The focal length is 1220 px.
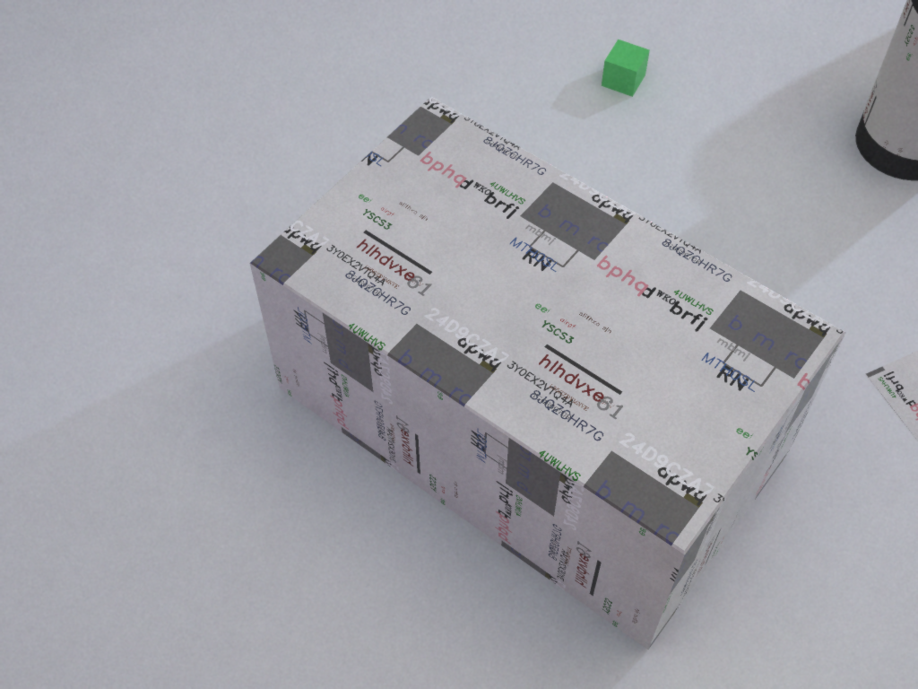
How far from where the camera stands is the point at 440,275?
0.457 metres

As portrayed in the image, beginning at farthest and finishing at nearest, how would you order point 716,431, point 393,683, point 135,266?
point 135,266 → point 393,683 → point 716,431

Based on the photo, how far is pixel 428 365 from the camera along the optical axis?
43.5 centimetres

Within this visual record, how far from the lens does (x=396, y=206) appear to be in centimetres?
47.5

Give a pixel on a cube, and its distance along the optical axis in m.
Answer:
(625, 67), 0.623 m

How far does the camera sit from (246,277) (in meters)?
0.572

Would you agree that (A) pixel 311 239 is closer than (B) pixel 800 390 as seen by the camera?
No

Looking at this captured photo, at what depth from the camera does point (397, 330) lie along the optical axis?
17.46 inches

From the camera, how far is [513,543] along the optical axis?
1.595ft

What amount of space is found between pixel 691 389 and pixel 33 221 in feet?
1.112

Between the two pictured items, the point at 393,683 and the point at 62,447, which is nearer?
the point at 393,683

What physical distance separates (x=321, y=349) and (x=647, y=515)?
0.147 m

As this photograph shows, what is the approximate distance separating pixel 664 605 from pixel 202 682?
7.03 inches

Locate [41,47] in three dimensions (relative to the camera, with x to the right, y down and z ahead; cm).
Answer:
(-22.5, -16.0, 65.6)

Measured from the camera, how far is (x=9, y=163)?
0.611 meters

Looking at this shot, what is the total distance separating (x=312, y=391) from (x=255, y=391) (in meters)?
0.037

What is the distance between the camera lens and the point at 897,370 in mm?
543

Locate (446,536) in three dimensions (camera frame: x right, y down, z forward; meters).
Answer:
(-0.005, 0.079, 0.499)
